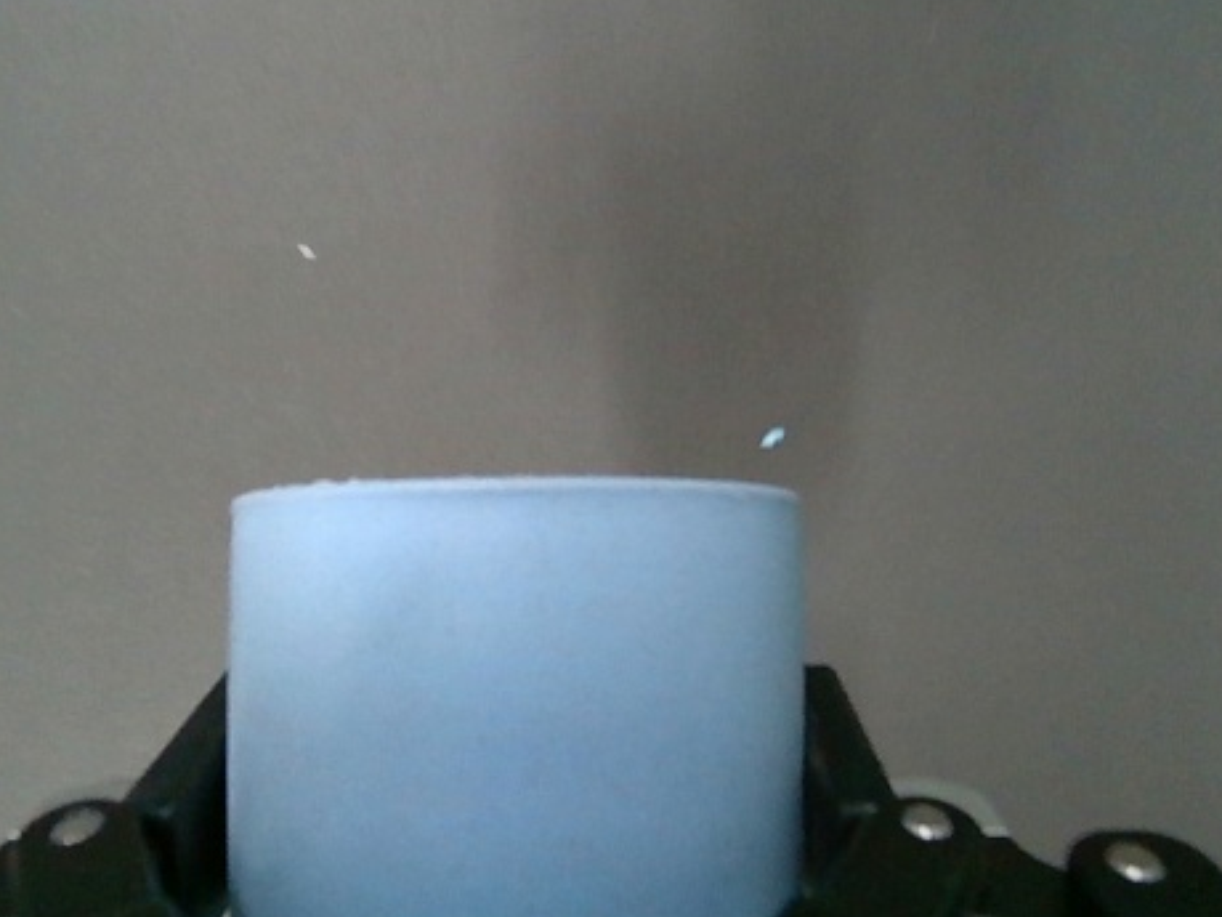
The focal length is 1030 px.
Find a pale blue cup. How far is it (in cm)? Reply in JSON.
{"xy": [514, 695], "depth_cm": 9.9}
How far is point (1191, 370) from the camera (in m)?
0.33
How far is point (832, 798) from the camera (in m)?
0.12
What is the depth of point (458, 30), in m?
0.31
